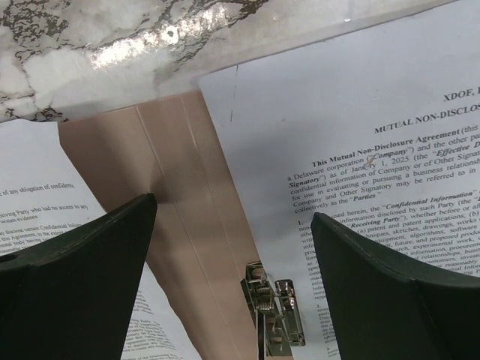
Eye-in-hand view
Q: Is the metal clip seen at (277,322) positioned less than 20 cm from the arm's fingertips? Yes or no?
A: Yes
